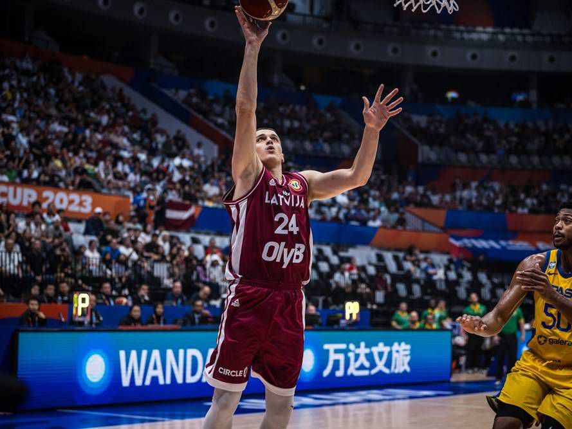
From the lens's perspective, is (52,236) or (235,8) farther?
(52,236)

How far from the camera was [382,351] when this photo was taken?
47.1 feet

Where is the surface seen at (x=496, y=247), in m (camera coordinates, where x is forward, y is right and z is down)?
(28.92, 7.96, 1.27)

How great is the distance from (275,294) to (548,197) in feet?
100

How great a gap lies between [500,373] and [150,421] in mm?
9018

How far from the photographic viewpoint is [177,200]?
20.7 m

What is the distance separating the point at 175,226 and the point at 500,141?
20394mm

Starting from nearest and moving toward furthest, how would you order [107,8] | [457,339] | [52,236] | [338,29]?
1. [52,236]
2. [457,339]
3. [107,8]
4. [338,29]

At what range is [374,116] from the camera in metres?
5.37

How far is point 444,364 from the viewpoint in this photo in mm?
15805

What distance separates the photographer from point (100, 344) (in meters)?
10.5

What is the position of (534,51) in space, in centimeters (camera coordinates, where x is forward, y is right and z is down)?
(3753, 1219, -802)

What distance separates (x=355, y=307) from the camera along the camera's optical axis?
1415cm

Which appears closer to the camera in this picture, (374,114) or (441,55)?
(374,114)

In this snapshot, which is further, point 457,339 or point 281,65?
point 281,65

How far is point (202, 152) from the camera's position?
27.5 metres

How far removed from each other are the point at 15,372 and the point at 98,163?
11.7m

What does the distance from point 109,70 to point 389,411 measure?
2142cm

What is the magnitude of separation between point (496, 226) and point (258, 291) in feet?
91.3

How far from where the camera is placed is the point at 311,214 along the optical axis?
84.7 feet

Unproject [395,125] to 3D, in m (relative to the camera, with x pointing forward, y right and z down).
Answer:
(35.88, 5.14, -4.20)

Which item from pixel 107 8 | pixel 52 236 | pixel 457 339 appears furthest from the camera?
pixel 107 8

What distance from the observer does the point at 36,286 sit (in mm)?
13258
